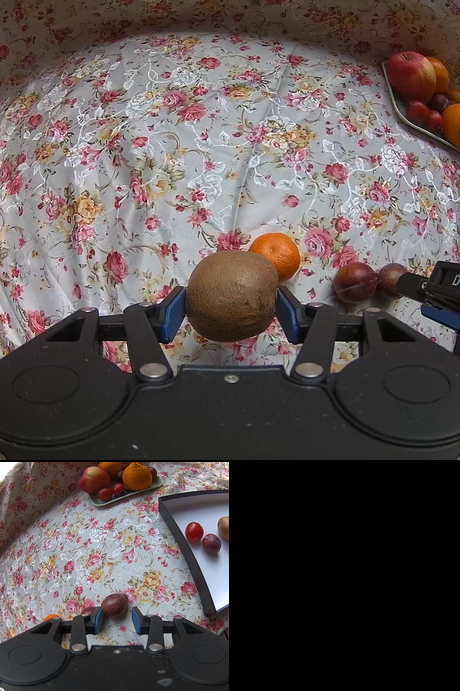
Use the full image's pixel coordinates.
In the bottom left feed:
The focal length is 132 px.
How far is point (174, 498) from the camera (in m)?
0.199
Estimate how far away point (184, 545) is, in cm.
17.8
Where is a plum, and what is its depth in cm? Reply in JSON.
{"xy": [115, 605], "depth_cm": 18.2}
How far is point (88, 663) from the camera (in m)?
0.046
